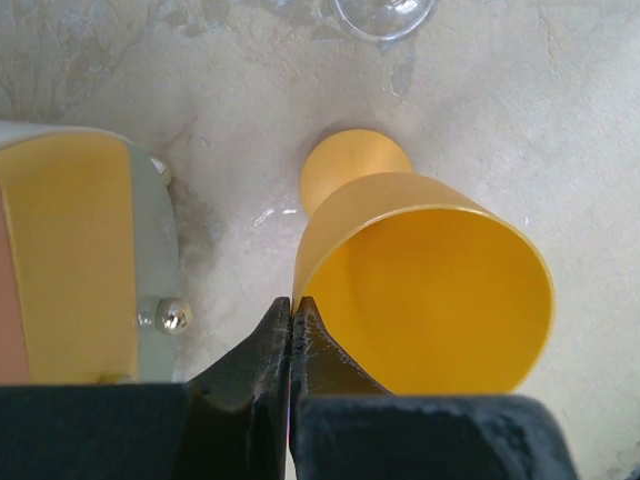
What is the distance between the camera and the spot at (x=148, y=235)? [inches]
8.9in
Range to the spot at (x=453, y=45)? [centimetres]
27.0cm
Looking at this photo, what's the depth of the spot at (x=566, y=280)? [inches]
12.6in
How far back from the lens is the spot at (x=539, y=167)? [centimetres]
29.4cm
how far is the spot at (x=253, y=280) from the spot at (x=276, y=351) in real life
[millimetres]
230mm
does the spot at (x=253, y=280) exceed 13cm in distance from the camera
yes
